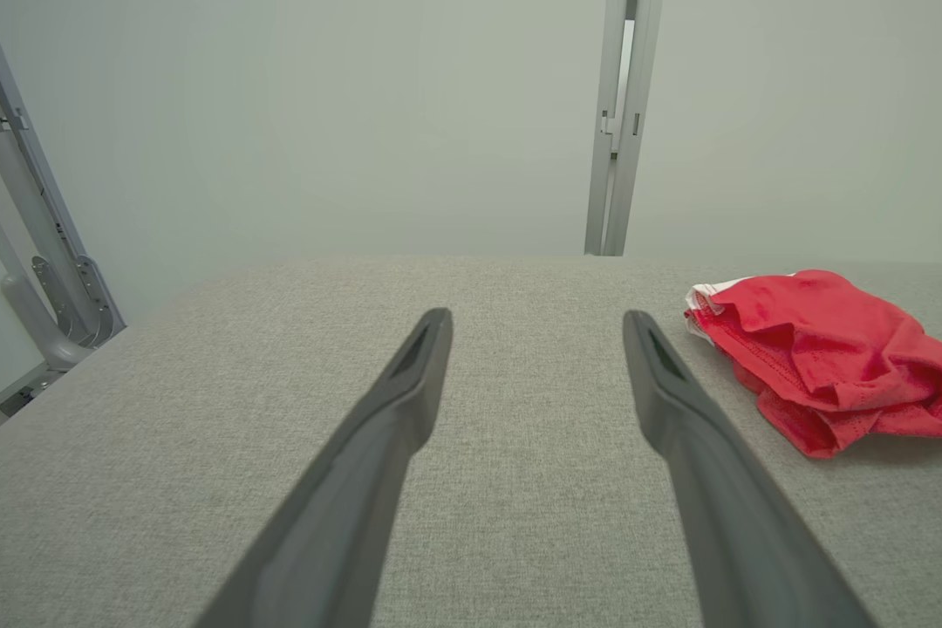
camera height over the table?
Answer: 21.3 cm
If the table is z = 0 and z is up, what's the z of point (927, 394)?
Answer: 3.8 cm
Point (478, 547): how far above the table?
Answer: 0.0 cm
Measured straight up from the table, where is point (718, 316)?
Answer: 3.3 cm
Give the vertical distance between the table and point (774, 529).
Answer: 15.2 cm
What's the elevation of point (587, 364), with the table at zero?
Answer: 0.0 cm
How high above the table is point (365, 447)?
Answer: 15.8 cm
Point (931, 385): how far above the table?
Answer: 4.1 cm
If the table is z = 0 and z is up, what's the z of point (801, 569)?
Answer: 15.2 cm
